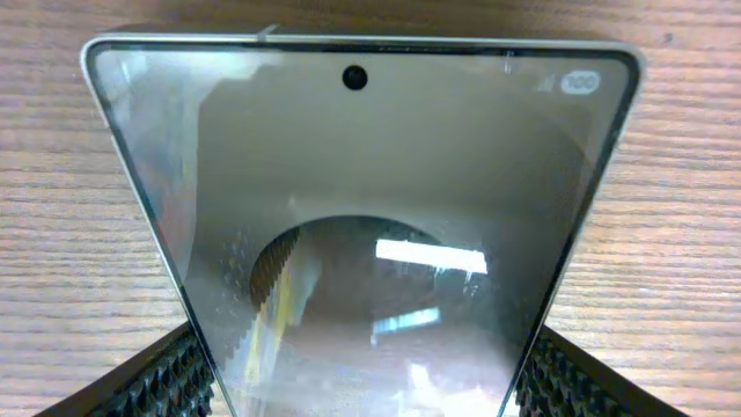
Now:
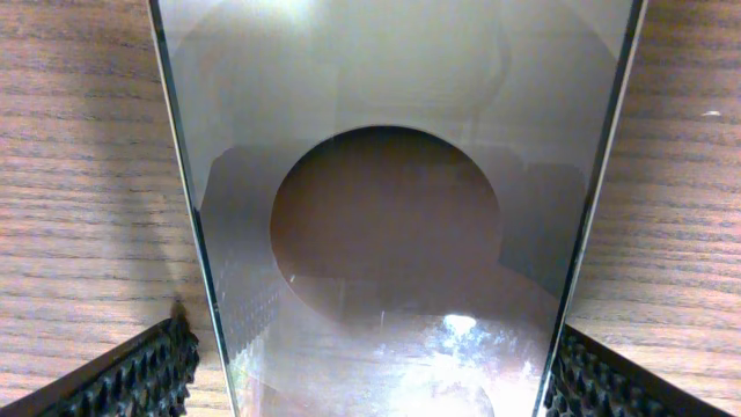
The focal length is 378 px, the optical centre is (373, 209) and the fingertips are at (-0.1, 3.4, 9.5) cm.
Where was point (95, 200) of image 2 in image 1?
[106, 259]
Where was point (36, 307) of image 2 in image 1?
[53, 341]
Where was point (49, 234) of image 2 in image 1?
[68, 285]
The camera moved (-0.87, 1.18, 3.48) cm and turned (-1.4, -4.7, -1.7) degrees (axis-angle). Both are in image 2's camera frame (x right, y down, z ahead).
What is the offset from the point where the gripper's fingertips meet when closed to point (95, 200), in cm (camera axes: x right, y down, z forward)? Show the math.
In image 1: (106, 259)
Lens distortion: small
With the camera's turn undone = (106, 259) rotated by (1.4, 4.7, 1.7) degrees = (150, 240)
Shift in x = 150 − 95 = 55 px
Pixels from centre = 150 − 373 = -223 px
Depth = (focal length × move right − pixels from centre × move ahead) / shift = (378 × (-0.87) − (-223) × 3.48) / 55 = (-328.86 − (-776.04)) / 55 = 447.18 / 55 = 8.1 cm
Right of the camera = (x − centre x) × depth / focal length = (95 − 373) × 8.1 / 378 = -6.0 cm
Down from the camera = (y − centre y) × depth / focal length = (200 − 209) × 8.1 / 378 = -0.2 cm
Offset = (right, down, depth) − fingertips = (-6.0, -0.2, 8.1) − (-0.1, 3.4, 9.5) = (-5.9, -3.6, -1.4) cm
Between the fingers? no
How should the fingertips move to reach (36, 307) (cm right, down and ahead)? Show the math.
In image 1: (53, 341)
Lens distortion: small
With the camera's turn undone = (53, 341) rotated by (1.4, 4.7, 1.7) degrees = (102, 314)
Shift in x = 102 − 36 = 66 px
Pixels from centre = 102 − 373 = -271 px
Depth = (focal length × move right − pixels from centre × move ahead) / shift = (378 × (-0.87) − (-271) × 3.48) / 66 = (-328.86 − (-943.08)) / 66 = 614.22 / 66 = 9.3 cm
Right of the camera = (x − centre x) × depth / focal length = (36 − 373) × 9.3 / 378 = -8.3 cm
Down from the camera = (y − centre y) × depth / focal length = (307 − 209) × 9.3 / 378 = 2.4 cm
Offset = (right, down, depth) − fingertips = (-8.3, 2.4, 9.3) − (-0.1, 3.4, 9.5) = (-8.2, -1.0, -0.2) cm
Between the fingers? no
